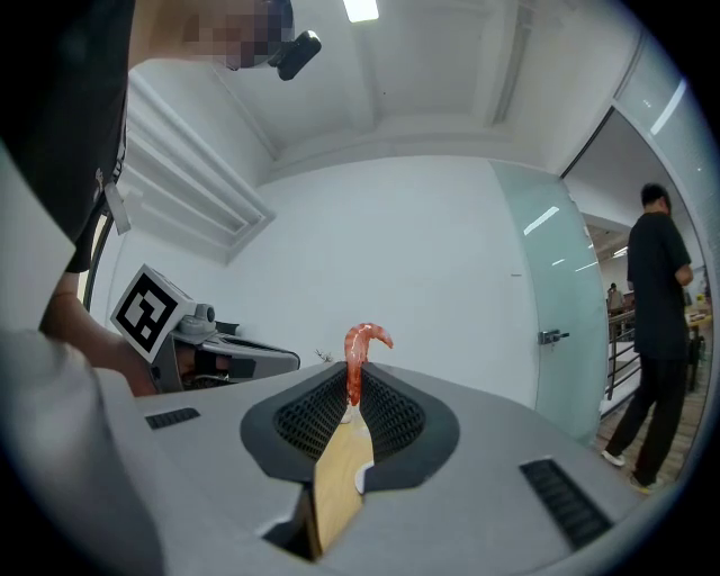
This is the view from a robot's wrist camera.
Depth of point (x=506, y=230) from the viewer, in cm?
91.7 centimeters.
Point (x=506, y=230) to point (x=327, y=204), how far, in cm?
132.9 centimeters.
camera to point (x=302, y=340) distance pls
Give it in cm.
105.3 centimeters.
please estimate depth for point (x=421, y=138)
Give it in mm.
1446 millimeters.
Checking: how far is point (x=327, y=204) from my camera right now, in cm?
125.5 centimeters.
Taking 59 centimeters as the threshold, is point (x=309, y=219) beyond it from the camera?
Yep.
